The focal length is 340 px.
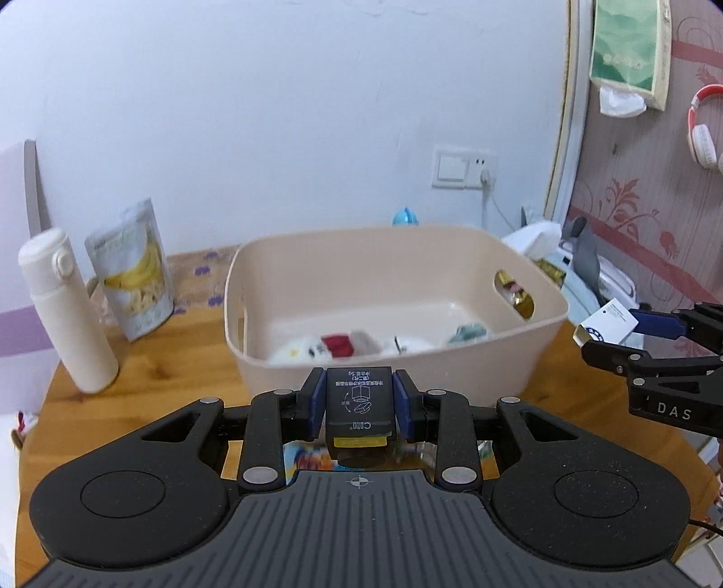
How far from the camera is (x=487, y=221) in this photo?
2.568 ft

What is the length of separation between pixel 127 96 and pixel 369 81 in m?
0.43

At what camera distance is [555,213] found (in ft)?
2.66

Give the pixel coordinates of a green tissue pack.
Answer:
(631,45)

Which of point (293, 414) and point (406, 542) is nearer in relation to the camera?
point (406, 542)

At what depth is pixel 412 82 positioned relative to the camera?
542 millimetres

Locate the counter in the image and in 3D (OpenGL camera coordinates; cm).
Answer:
(149,371), at (-24.2, -8.6, -32.8)

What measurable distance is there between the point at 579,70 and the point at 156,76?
0.94m

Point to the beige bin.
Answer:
(389, 362)

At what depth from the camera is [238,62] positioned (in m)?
0.43

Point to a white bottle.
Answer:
(68,312)

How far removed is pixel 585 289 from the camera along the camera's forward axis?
50.3 cm

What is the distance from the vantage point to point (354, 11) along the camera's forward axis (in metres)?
0.43

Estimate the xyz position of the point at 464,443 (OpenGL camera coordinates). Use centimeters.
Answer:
(2.5, -3.5, -7.2)

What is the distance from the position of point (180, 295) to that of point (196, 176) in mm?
213

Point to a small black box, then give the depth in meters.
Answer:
(359, 400), 0.127 meters

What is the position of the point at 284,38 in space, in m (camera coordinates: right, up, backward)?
(-0.125, 0.429, -0.429)

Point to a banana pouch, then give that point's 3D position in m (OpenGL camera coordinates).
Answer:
(131, 272), at (-0.283, 0.031, -0.349)

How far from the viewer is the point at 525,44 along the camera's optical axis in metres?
0.54

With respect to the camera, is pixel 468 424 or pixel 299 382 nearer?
pixel 468 424

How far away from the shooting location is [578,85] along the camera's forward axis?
60.2 centimetres

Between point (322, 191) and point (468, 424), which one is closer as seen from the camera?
point (468, 424)

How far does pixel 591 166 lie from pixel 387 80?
56.5 cm
